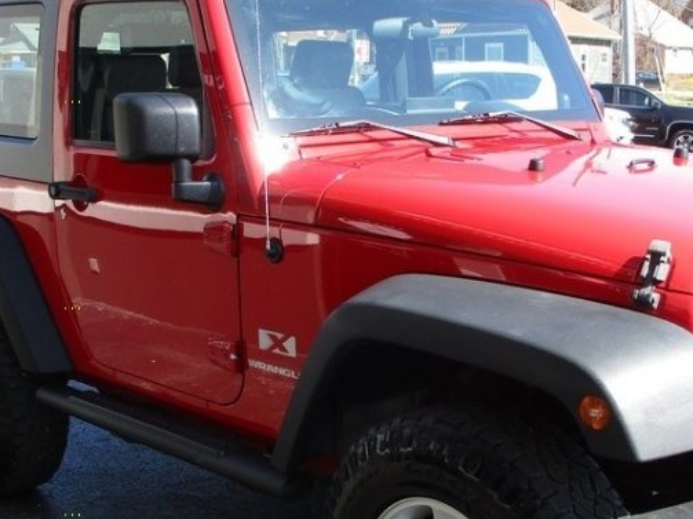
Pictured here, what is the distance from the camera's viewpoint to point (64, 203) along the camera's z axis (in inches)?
159

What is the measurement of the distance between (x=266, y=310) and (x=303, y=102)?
0.68m

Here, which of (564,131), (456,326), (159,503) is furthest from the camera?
(159,503)

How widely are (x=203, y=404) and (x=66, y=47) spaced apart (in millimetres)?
1412

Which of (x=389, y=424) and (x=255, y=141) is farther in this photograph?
(x=255, y=141)

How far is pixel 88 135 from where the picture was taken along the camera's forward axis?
156 inches

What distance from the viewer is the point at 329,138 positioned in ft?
11.2

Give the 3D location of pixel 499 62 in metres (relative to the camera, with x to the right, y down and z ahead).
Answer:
(0.57, -0.73, 4.05)

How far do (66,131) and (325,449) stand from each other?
1641 millimetres

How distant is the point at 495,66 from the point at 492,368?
76.3 inches

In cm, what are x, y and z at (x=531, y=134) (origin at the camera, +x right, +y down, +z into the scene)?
(65, -44, 383)

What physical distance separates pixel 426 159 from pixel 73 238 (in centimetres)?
142

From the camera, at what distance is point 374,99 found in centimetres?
364

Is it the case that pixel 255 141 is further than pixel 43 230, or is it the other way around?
pixel 43 230

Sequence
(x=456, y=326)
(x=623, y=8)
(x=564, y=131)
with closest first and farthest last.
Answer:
(x=456, y=326), (x=564, y=131), (x=623, y=8)

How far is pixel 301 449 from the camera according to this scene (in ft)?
9.90

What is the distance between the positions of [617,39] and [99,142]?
54.1m

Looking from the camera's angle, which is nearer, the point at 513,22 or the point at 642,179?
the point at 642,179

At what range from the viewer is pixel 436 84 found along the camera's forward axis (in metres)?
3.84

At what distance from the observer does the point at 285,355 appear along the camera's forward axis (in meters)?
3.18

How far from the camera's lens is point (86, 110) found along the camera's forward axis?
399cm

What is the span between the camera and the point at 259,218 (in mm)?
3209

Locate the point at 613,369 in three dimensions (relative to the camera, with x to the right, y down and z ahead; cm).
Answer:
(55, 23, 219)
